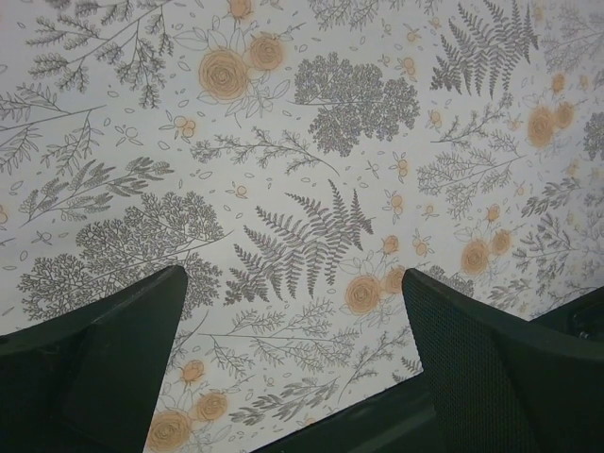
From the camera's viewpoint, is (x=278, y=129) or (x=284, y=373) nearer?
(x=278, y=129)

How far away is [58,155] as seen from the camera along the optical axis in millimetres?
261

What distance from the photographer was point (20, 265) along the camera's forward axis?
26.2 cm

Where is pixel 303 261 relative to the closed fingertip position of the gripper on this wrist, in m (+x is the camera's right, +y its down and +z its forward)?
(0.009, 0.011, 0.191)

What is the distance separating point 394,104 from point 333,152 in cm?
7.9

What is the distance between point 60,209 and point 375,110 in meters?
0.28

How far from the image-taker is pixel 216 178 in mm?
303

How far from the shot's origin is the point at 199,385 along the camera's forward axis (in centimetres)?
32.1

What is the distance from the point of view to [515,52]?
39.7cm

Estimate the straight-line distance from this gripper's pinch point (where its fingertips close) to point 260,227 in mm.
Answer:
176

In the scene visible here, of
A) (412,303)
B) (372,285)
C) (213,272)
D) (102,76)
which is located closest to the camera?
(412,303)

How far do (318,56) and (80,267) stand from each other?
259 mm

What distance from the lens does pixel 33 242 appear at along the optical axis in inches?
10.36

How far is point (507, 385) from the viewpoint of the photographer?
0.248 ft

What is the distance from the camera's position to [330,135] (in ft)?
1.09

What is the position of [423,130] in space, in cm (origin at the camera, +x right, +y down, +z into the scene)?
(12.8, -9.9, 36.8)

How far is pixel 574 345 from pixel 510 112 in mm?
410

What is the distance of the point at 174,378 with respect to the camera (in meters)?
0.31

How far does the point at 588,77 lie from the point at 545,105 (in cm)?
7.8

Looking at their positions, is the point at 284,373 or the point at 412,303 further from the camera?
the point at 284,373

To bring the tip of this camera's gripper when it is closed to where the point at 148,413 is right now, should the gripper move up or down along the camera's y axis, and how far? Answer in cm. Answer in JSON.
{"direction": "down", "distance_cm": 4.0}

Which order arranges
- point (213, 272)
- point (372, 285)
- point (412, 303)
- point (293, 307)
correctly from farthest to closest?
point (372, 285) → point (293, 307) → point (213, 272) → point (412, 303)

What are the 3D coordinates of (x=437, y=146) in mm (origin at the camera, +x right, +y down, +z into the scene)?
(146, -85, 377)

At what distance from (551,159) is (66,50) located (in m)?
0.50

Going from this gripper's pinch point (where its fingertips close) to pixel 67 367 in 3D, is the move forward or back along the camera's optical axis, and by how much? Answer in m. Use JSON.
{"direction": "back", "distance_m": 0.075}

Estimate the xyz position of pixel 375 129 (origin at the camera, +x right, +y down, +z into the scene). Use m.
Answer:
(0.076, -0.094, 0.349)

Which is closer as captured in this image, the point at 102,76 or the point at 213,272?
the point at 102,76
